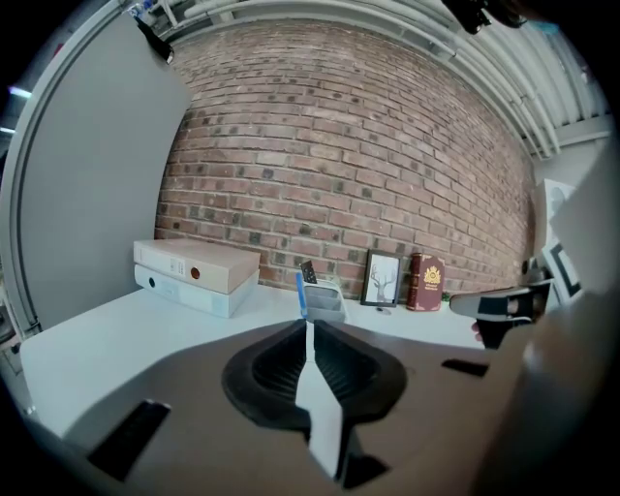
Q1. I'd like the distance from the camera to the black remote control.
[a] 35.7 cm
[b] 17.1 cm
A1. [a] 35.7 cm

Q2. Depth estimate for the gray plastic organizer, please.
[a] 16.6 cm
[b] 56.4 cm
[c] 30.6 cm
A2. [c] 30.6 cm

